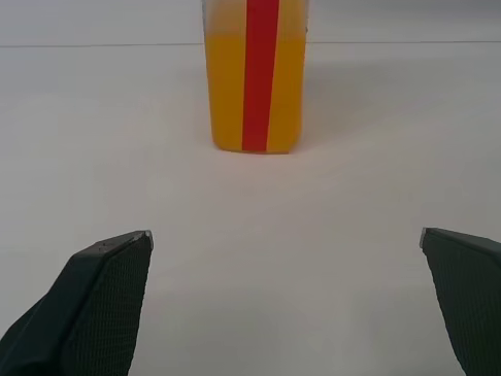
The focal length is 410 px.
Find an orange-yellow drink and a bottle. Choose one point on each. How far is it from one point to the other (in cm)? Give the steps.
Orange-yellow drink: at (224, 90), depth ~ 17.4 cm
Bottle: at (256, 59), depth ~ 16.4 cm
Difference across the image ~ 1.7 cm
Depth difference = 17.4 - 16.4 = 1.0 cm
Total distance = sqrt(difference across the image**2 + depth difference**2) = sqrt(1.7**2 + 1.0**2) = 2.0 cm
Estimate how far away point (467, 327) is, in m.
0.083
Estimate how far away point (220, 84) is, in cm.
17.3
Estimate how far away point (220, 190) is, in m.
0.176
